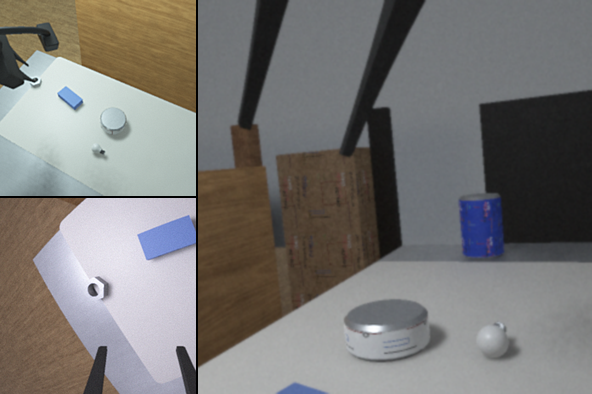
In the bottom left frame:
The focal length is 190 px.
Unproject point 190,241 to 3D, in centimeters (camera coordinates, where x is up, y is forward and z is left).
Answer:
(8.0, 24.3, -13.1)

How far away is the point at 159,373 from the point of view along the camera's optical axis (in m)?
0.327

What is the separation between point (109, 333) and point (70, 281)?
0.129 m

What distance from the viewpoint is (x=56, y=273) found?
0.392 m

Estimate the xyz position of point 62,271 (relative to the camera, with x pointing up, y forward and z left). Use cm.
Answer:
(5.0, 38.4, 7.2)

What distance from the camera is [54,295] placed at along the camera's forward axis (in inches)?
15.98

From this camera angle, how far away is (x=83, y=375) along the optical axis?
1.531 metres

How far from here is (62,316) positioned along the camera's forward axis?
59.08 inches

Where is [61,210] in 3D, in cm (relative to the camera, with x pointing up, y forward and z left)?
(64.2, 133.4, 29.3)

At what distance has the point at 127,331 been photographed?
0.341 m

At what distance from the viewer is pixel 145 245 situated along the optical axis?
0.900 ft

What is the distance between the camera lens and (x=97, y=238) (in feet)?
1.096

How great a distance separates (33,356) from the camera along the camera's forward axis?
178.5 cm
